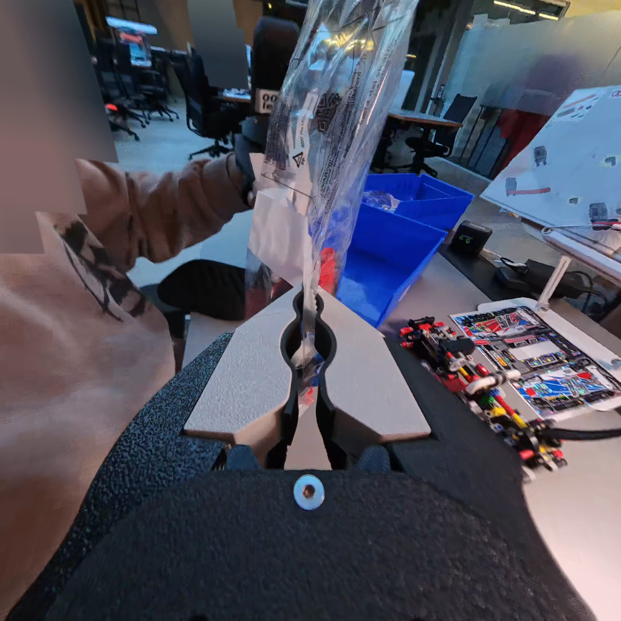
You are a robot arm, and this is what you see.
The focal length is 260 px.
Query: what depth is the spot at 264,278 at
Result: approx. 166 millimetres
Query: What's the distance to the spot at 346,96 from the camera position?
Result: approx. 101 millimetres
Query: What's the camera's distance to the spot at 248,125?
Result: approx. 288 millimetres
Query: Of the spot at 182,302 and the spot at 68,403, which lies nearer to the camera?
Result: the spot at 68,403
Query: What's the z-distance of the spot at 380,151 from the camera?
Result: approx. 3634 millimetres
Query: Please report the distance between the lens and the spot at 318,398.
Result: approx. 80 millimetres
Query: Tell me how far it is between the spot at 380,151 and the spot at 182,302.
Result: approx. 4075 millimetres
